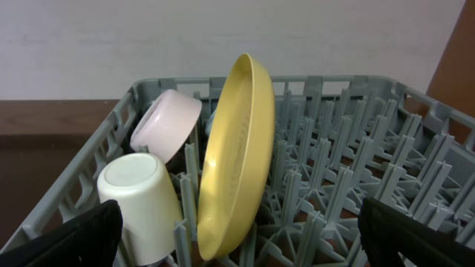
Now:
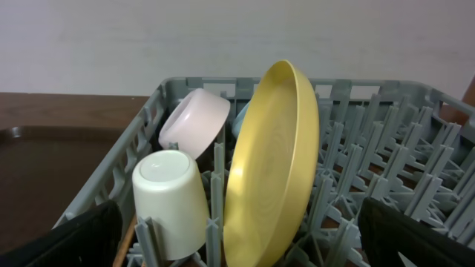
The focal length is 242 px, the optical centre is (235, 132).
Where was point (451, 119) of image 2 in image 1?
[417, 109]
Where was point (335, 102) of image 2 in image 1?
[307, 98]
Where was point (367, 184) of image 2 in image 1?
[337, 176]
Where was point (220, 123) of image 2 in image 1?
[192, 123]
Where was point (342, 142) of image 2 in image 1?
[315, 137]
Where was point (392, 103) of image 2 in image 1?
[362, 97]
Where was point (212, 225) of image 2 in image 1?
[179, 227]
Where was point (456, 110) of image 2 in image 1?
[418, 101]
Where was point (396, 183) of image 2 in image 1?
[366, 174]
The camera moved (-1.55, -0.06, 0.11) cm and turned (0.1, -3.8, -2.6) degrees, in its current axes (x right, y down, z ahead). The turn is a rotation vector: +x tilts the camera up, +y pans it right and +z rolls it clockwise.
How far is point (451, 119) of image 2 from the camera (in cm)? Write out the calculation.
Same point in image 1: (417, 109)
Lens distortion: small
Without the rotation = (417, 109) rotated by (-0.1, 3.8, 2.6) degrees = (444, 117)
Parallax in x = 444 - 451 = -7 px, too small to triangulate
Depth ~ 39.5 cm
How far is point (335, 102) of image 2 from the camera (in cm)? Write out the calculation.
Same point in image 1: (307, 98)
Lens distortion: small
Without the rotation = (307, 98) rotated by (-0.1, 3.8, 2.6) degrees = (326, 101)
Parallax in x = 326 - 335 = -9 px, too small to triangulate
Depth ~ 47.5 cm
